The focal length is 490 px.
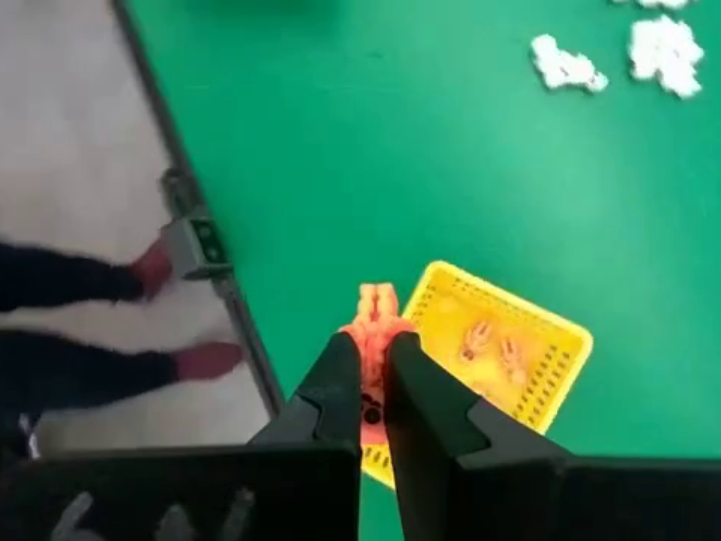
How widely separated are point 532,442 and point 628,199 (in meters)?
0.346

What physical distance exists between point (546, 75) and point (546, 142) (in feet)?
0.161

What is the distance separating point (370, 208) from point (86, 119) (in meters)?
1.313

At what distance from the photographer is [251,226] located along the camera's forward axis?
40.8 cm

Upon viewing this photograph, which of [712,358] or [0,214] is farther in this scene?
[0,214]

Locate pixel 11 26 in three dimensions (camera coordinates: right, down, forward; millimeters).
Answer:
(-1063, -743, 1414)

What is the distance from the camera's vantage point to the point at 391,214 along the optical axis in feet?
1.272

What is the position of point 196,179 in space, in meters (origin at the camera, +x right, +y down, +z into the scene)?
(-0.144, -0.079, 0.419)

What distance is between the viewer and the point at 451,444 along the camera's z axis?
6.6cm

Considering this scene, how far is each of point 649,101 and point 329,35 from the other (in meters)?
0.247

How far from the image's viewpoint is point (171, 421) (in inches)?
50.80

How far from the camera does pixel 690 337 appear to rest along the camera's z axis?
0.346 m

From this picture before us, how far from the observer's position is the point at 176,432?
1.288 metres

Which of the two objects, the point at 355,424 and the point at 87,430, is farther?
the point at 87,430

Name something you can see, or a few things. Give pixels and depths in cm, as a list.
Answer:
- yellow bin (494, 353): 36.2 cm

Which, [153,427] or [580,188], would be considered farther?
[153,427]

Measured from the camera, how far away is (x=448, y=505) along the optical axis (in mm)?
70

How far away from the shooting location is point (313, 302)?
15.60 inches
